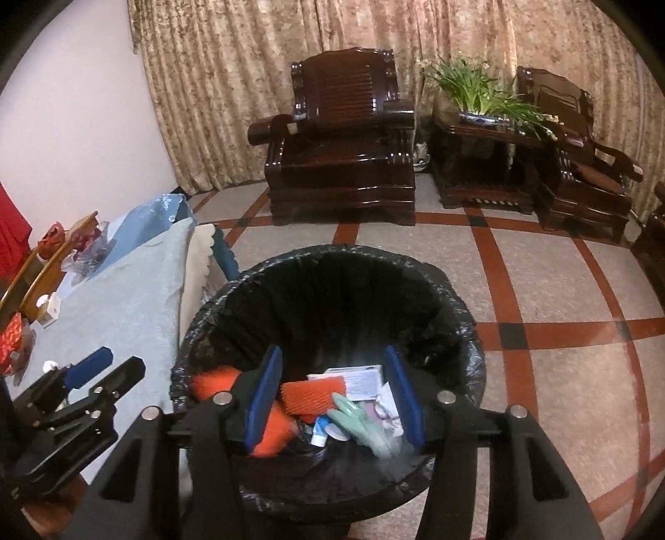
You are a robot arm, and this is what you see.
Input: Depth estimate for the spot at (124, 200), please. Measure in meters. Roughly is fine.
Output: The spot at (124, 200) sits about 1.62 m away.
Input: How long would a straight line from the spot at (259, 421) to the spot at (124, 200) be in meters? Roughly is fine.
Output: Somewhere around 2.53 m.
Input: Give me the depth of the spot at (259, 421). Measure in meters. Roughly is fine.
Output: About 0.07 m from the camera.
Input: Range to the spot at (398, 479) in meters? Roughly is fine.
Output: 0.16 m.
